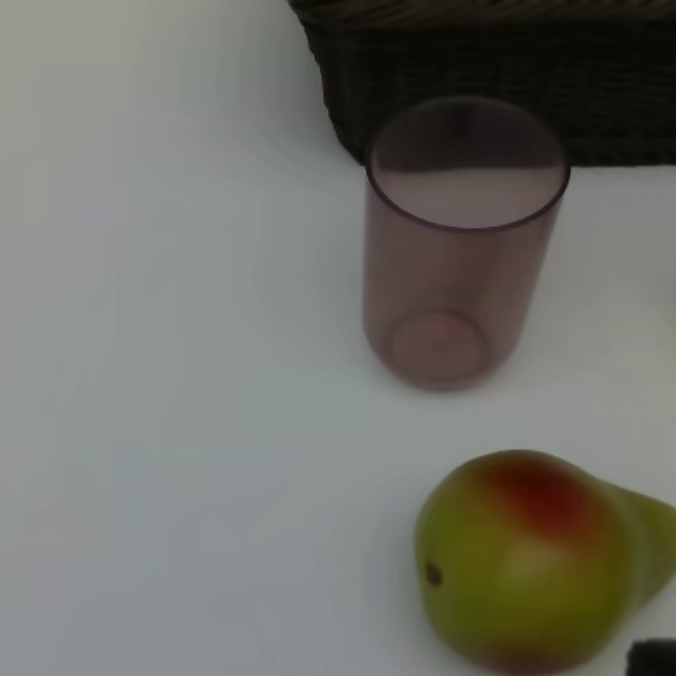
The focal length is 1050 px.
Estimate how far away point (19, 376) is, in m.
0.380
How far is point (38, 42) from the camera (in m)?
0.482
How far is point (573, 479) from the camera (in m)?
0.291
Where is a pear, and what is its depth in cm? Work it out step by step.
Location: (538, 564)
Edge pixels: (417, 519), (634, 609)
Apparent span = sqrt((634 - 417)**2 + (609 - 519)**2) = 235 px
Physical span ~ 6.2 cm
Distance = focal length * physical span / apparent span = 1050 * 6.2 / 235 = 27.7 cm
